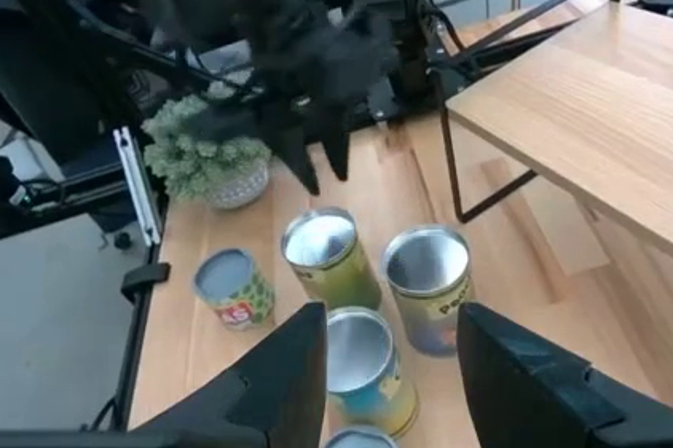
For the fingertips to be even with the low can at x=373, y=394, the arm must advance 0.198 m.
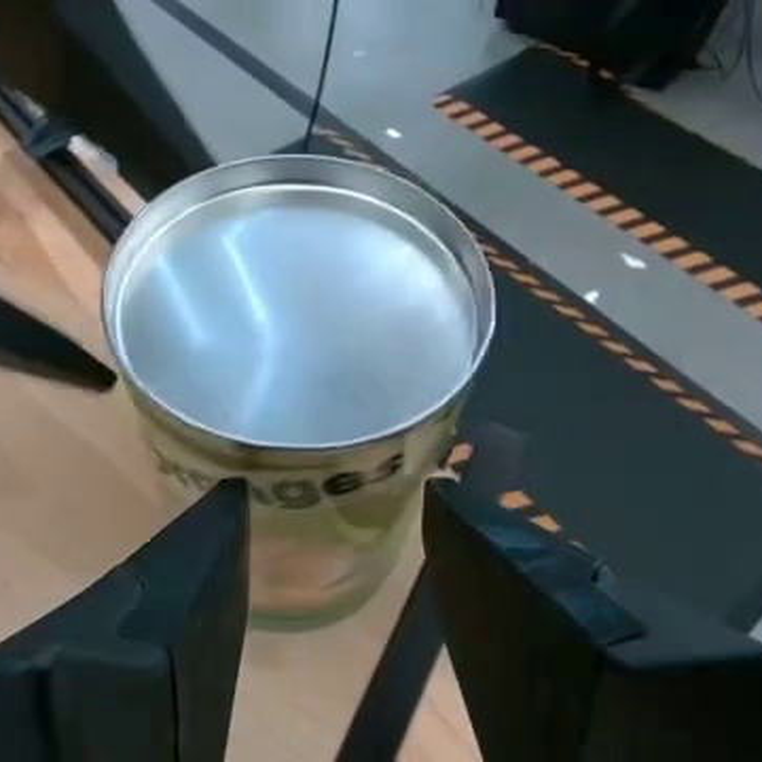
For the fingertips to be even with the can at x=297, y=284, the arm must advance 0.032 m.
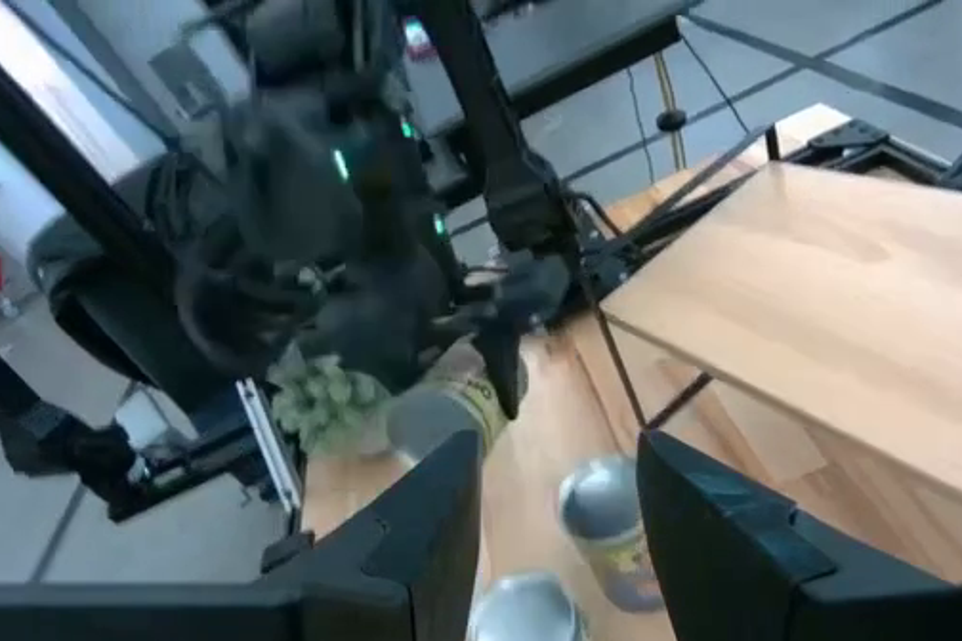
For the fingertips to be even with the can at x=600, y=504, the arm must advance 0.243 m.
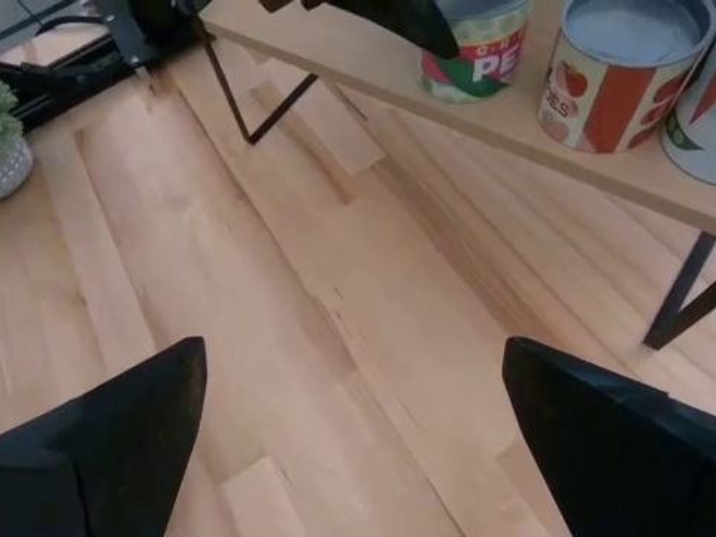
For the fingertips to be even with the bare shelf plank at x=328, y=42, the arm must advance 0.280 m.
